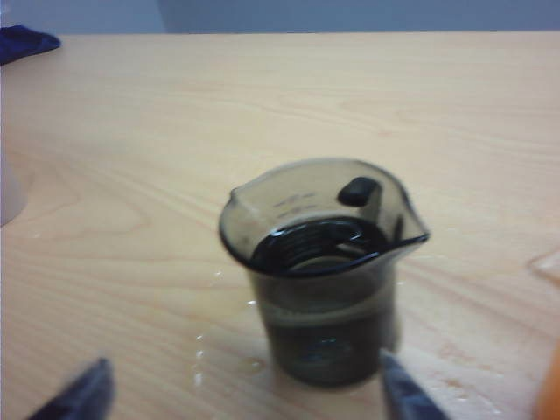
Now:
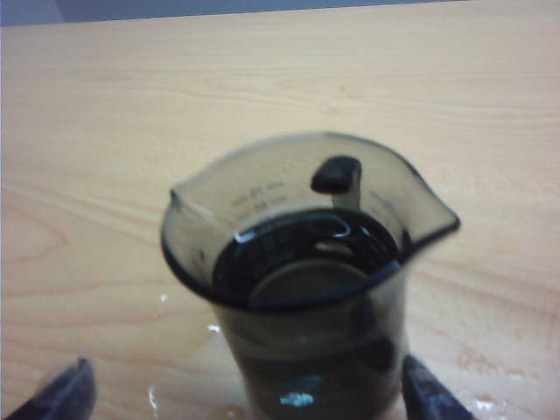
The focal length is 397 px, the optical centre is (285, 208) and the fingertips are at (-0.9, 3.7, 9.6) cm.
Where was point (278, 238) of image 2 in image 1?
[307, 236]
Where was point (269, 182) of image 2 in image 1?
[305, 192]
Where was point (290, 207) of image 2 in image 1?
[319, 213]
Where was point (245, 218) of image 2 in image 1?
[282, 217]
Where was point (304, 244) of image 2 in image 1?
[328, 244]
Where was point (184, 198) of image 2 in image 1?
[239, 197]
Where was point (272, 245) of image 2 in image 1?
[302, 240]
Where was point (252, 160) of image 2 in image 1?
[295, 174]
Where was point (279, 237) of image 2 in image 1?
[308, 235]
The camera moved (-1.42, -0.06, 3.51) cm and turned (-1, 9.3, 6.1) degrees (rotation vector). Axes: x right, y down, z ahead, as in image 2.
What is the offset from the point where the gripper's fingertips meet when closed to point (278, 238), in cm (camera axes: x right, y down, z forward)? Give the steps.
Match in image 1: (307, 236)
Lens distortion: small
Without the rotation = (307, 236) rotated by (1, -9.3, -6.1) degrees = (245, 230)
Shift in x = 245 − 278 = -33 px
Pixels from centre = 245 − 285 = -40 px
Depth = (focal length × move right − pixels from centre × move ahead) ÷ shift = (397 × (-1.42) − (-40) × 3.51) ÷ (-33) = (-563.74 − (-140.4)) ÷ (-33) = -423.34 ÷ (-33) = 12.8 cm
Right of the camera = (x − centre x) × depth ÷ focal length = (278 − 285) × 12.8 ÷ 397 = -0.2 cm
Down from the camera = (y − centre y) × depth ÷ focal length = (238 − 208) × 12.8 ÷ 397 = 1.0 cm
Offset = (right, down, depth) − fingertips = (-0.2, 1.0, 12.8) − (-0.9, 3.7, 9.6) = (0.7, -2.7, 3.2) cm
Between the fingers? no
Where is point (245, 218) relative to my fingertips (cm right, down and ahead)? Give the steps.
Match in image 1: (282, 217)
Lens distortion: small
Without the rotation = (282, 217) rotated by (1, -9.3, -6.1) degrees = (218, 214)
Shift in x = 218 − 245 = -27 px
Pixels from centre = 218 − 285 = -67 px
Depth = (focal length × move right − pixels from centre × move ahead) ÷ shift = (397 × (-1.42) − (-67) × 3.51) ÷ (-27) = (-563.74 − (-235.17)) ÷ (-27) = -328.57 ÷ (-27) = 12.2 cm
Right of the camera = (x − centre x) × depth ÷ focal length = (245 − 285) × 12.2 ÷ 397 = -1.2 cm
Down from the camera = (y − centre y) × depth ÷ focal length = (218 − 208) × 12.2 ÷ 397 = 0.3 cm
Offset = (right, down, depth) − fingertips = (-1.2, 0.3, 12.2) − (-0.9, 3.7, 9.6) = (-0.3, -3.4, 2.6) cm
Between the fingers? no
